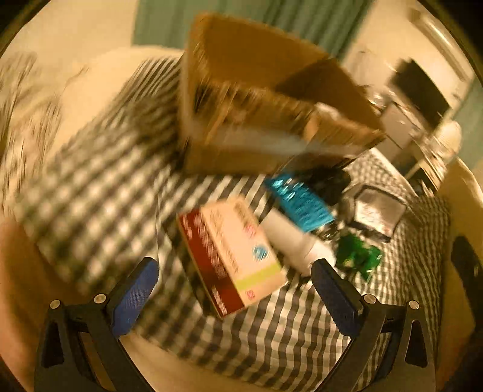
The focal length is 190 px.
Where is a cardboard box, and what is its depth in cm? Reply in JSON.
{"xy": [238, 268], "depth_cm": 15.2}
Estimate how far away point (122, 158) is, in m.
0.142
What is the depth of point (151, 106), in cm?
21.7
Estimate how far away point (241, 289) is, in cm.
14.5
